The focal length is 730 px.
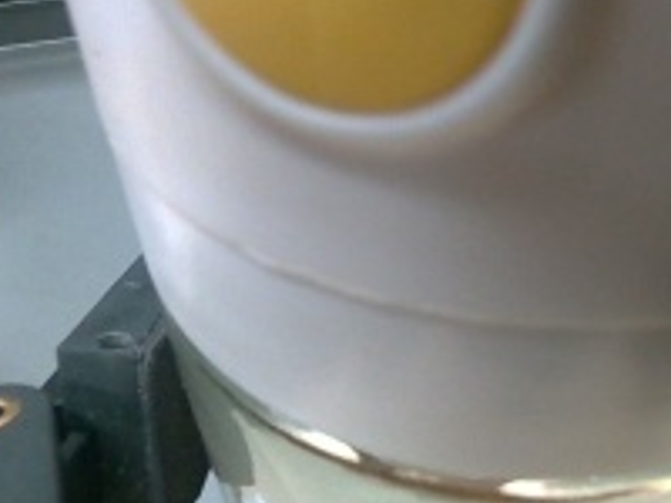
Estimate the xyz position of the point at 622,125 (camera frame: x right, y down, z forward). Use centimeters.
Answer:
(1.6, -0.7, 3.9)

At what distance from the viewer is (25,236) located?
24.4 cm

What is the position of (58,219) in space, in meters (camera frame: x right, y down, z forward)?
(-0.092, -0.011, 0.251)

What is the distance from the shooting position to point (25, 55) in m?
0.333

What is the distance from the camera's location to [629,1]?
0.114 feet

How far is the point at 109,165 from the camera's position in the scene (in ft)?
0.900

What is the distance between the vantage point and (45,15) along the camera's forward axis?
0.335 metres

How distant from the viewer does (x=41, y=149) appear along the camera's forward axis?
0.281m

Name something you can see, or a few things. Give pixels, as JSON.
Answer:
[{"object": "white-capped shaker", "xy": [521, 122]}]

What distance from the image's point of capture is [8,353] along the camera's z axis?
0.207 m

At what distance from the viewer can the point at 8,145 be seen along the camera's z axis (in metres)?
0.283
